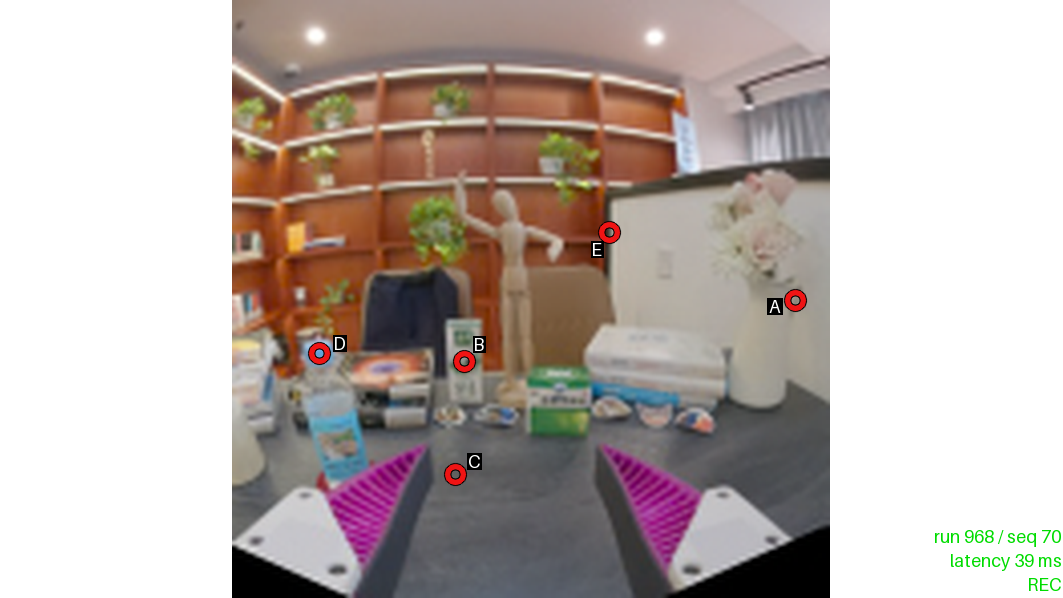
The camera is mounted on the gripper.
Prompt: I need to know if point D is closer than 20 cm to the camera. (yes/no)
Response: no

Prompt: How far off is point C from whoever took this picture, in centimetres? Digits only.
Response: 36.3

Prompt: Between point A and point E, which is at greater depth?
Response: point E

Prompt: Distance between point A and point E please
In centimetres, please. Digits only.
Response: 92.7

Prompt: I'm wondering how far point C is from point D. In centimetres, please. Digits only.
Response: 20.4

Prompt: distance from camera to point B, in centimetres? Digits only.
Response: 52.5

